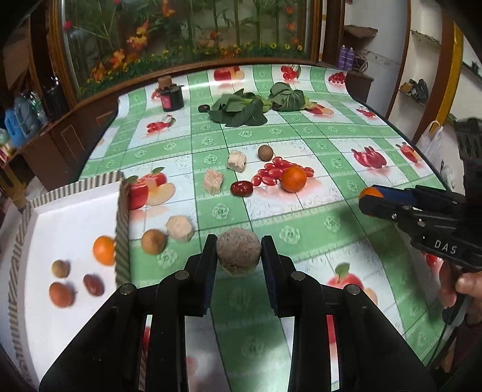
grip width for the bigger orange @ (293, 178) (cm) = 3.4
distance between the bigger orange @ (293, 178) and the brown round fruit @ (153, 242) (cm) = 17.3
